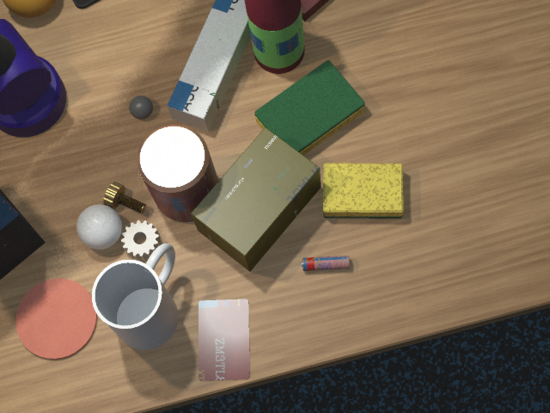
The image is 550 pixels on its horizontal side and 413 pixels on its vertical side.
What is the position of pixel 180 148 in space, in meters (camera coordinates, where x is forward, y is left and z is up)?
(1.106, 0.096, 0.059)

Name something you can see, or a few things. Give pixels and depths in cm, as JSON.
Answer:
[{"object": "can", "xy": [176, 169], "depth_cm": 109.9}, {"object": "sponge", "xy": [311, 108], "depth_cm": 120.3}]

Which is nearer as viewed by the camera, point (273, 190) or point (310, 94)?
point (273, 190)

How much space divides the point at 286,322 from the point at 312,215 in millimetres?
122

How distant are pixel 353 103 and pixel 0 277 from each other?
0.431 m

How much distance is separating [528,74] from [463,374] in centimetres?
75.1

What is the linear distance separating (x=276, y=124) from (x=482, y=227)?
251 mm

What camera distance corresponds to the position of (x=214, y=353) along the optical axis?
1.149 m

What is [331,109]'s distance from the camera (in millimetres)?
1201

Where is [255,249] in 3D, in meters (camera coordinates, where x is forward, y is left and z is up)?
(1.131, 0.020, -0.044)

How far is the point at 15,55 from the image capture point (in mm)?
1133

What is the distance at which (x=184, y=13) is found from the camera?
127.7cm

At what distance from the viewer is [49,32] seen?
50.39 inches

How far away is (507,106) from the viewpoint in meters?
1.216

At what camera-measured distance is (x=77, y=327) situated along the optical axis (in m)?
1.164

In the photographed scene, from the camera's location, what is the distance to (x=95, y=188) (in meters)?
1.216
